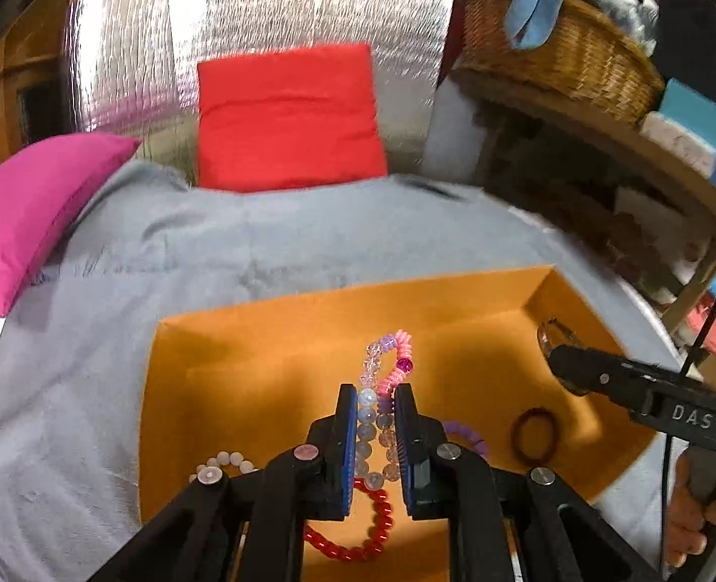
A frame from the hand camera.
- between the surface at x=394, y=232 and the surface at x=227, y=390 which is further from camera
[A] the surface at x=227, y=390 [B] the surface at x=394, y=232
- B
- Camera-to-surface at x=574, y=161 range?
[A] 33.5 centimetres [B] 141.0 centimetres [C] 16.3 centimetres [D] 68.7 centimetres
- D
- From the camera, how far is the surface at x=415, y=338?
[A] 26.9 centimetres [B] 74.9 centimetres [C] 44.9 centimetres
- A
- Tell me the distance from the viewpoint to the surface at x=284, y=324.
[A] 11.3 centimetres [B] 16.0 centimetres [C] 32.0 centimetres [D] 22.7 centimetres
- D
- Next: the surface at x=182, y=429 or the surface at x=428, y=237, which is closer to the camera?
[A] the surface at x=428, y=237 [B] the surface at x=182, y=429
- B
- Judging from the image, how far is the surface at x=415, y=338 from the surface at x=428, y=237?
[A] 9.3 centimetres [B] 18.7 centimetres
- B
